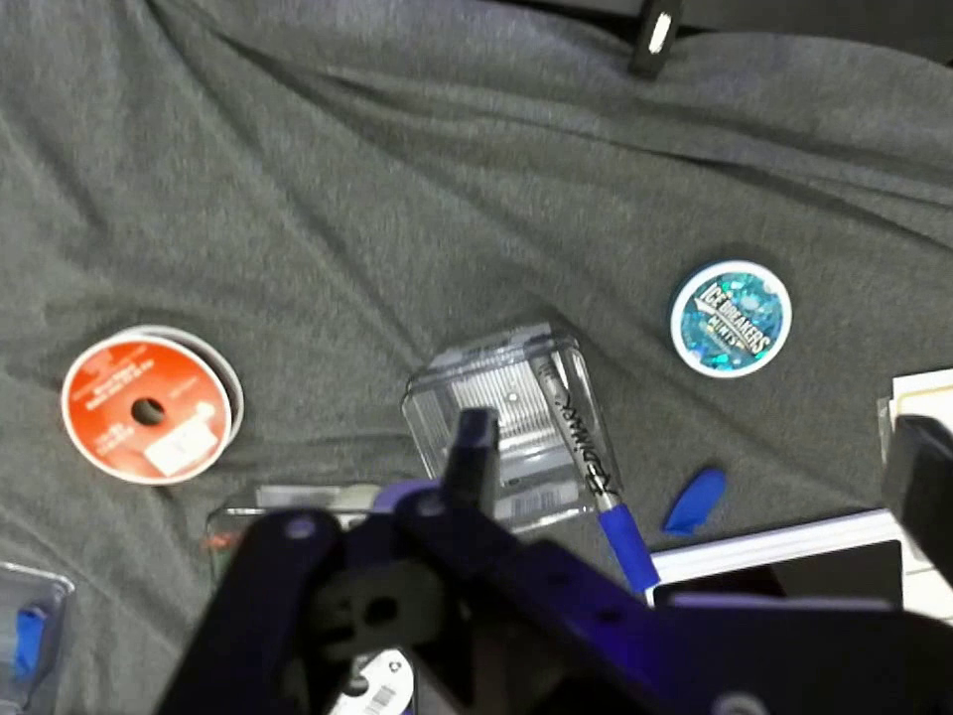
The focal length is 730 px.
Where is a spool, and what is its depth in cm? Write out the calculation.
Location: (151, 390)
Opposite edges: (84, 351), (218, 458)
Size in pixels = sqrt((218 - 84)**2 + (458 - 351)**2) = 171 px
Physical size ~ 10.3 cm
Distance = focal length * physical size / size in pixels = 730 * 10.3 / 171 = 44.0 cm
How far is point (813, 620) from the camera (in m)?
0.09
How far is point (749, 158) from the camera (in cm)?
44.0
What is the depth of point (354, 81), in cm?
41.8
